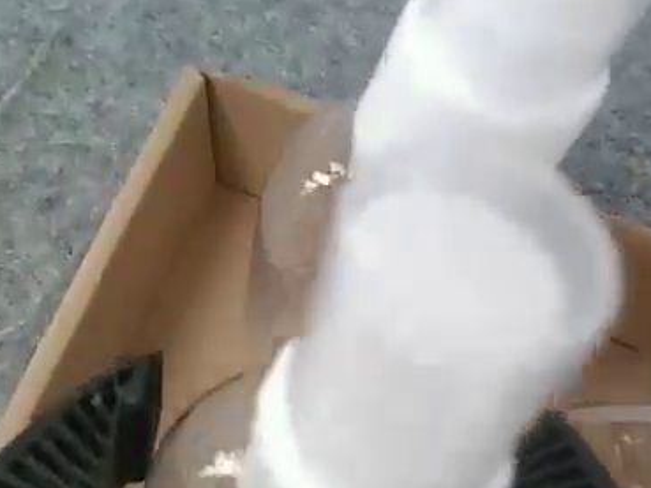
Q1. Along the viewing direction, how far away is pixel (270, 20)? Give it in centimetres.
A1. approximately 31.2 centimetres

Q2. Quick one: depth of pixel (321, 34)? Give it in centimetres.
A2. approximately 31.1 centimetres

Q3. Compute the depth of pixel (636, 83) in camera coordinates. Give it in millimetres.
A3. approximately 307 millimetres

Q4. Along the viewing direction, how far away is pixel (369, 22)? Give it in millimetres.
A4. approximately 315 millimetres

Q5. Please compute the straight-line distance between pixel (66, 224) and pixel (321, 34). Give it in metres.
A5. approximately 0.123 metres

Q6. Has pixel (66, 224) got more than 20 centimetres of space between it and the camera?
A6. yes

